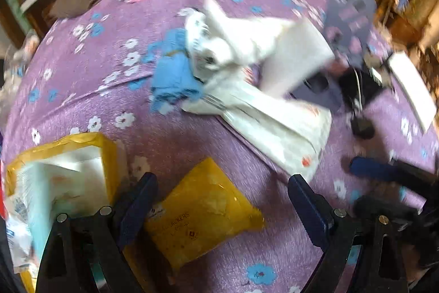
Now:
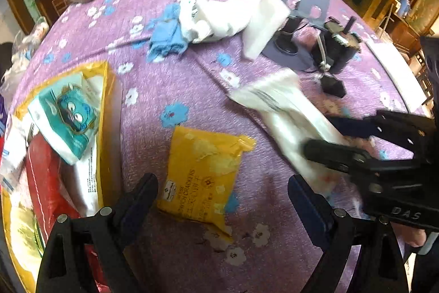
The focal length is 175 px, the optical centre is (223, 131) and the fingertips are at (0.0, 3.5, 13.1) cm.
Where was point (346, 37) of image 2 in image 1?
[382, 72]
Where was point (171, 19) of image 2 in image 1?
[176, 52]
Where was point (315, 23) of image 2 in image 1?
[354, 61]
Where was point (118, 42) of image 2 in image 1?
[111, 82]
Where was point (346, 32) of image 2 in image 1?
[381, 66]
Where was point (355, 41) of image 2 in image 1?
[386, 72]
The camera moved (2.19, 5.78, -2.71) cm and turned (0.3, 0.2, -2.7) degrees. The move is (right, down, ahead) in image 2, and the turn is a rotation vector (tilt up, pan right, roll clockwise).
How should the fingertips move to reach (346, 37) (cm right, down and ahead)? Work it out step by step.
Match in image 1: (382, 72)
Lens distortion: too large to triangulate
Depth by eye: about 14.9 cm
Right of the camera: about 14.9 cm
Down from the camera: about -11.4 cm
Offset = (right, down, depth) - fingertips = (14.9, -11.4, 14.9) - (0.0, 3.5, 13.1) = (14.9, -14.9, 1.8) cm
Between the fingers? no
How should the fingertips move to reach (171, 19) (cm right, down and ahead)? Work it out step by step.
Match in image 1: (176, 52)
Lens distortion: too large to triangulate
Depth by eye: about 15.4 cm
Right of the camera: about -5.6 cm
Down from the camera: about -11.9 cm
Offset = (right, down, depth) - fingertips = (-5.6, -11.9, 15.4) - (0.0, 3.5, 13.1) = (-5.6, -15.4, 2.3) cm
Between the fingers? no
